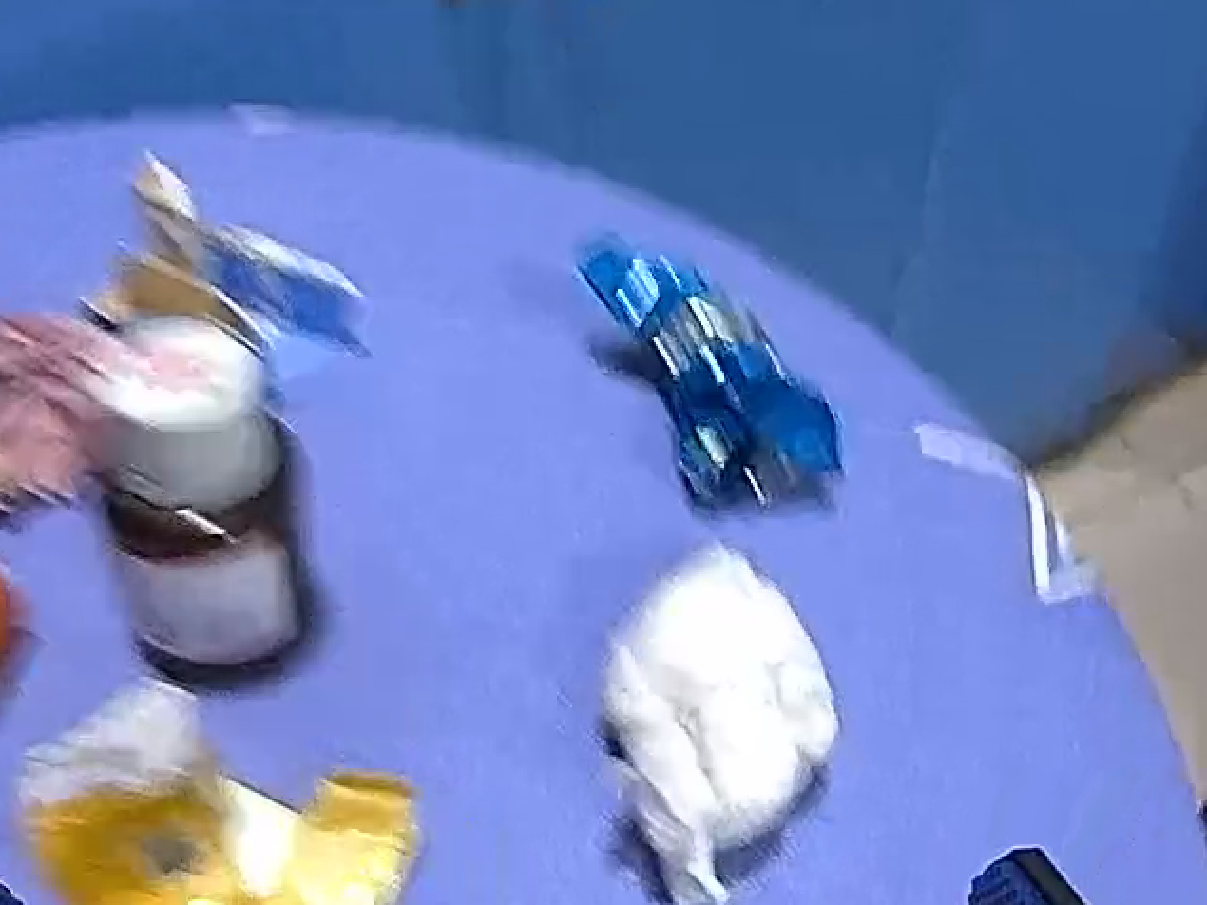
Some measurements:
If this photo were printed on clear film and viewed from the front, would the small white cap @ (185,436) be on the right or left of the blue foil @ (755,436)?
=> left
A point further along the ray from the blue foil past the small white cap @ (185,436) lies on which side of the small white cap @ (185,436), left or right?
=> left
